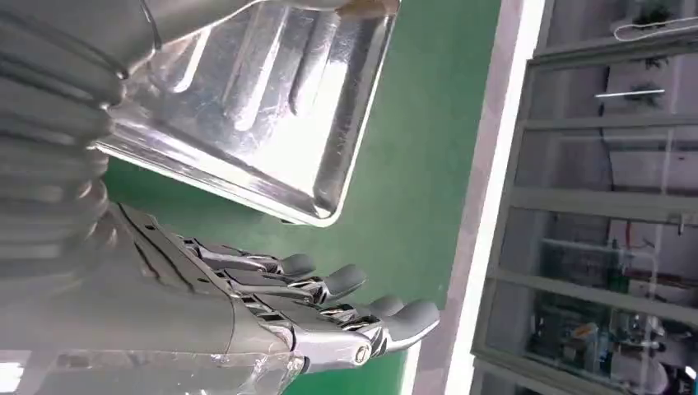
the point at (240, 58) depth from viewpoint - 21.6 centimetres
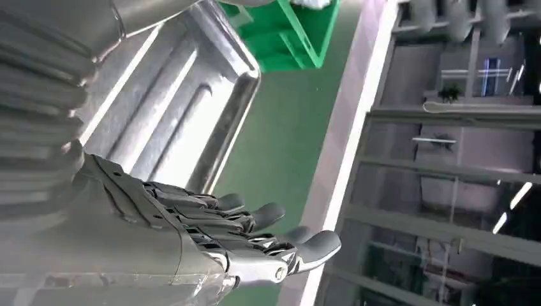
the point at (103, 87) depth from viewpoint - 21.8 centimetres
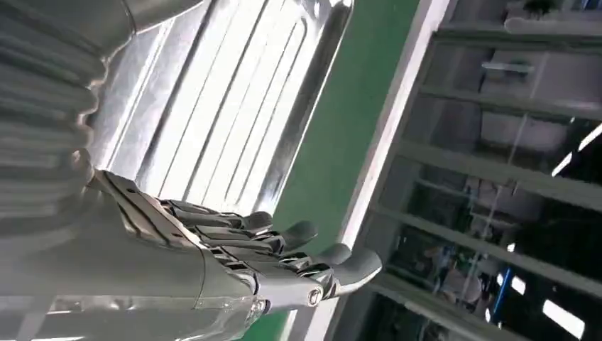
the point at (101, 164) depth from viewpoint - 19.4 centimetres
